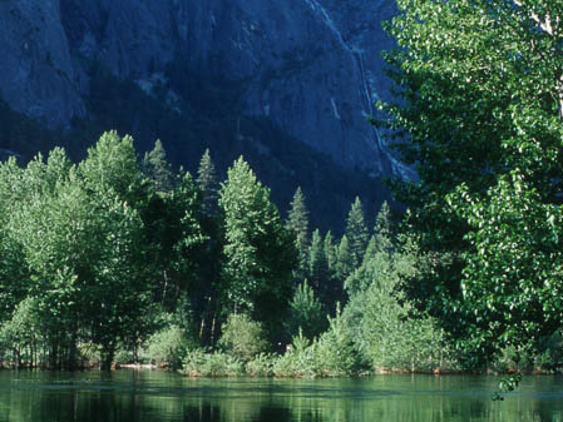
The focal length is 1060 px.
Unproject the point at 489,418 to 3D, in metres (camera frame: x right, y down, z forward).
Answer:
(9.12, 9.21, 47.86)

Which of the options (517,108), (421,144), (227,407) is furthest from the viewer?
(227,407)

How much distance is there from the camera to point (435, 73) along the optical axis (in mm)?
28703

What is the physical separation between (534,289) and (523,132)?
12.2ft

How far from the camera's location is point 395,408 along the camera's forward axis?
53034mm

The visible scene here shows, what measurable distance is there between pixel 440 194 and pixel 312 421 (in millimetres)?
16774

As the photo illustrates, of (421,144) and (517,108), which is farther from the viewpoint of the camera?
(421,144)

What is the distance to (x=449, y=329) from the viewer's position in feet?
96.1

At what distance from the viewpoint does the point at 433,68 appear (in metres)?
28.5

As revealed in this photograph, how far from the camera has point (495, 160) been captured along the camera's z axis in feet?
92.2

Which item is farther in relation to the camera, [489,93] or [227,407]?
[227,407]

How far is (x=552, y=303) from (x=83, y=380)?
5069cm

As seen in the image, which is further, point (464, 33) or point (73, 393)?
point (73, 393)

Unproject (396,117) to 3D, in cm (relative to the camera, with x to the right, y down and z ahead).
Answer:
(327, -270, 3086)

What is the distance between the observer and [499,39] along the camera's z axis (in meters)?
26.6

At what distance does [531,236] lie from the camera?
2395 centimetres

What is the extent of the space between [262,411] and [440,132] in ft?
75.1

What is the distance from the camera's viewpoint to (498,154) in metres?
27.5

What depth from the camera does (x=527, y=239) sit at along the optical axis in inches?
938

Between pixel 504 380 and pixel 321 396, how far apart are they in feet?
116

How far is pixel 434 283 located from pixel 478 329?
3.40 meters

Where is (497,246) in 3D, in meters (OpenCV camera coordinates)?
(4.72, 0.78, 23.95)

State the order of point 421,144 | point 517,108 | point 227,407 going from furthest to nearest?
point 227,407 > point 421,144 > point 517,108
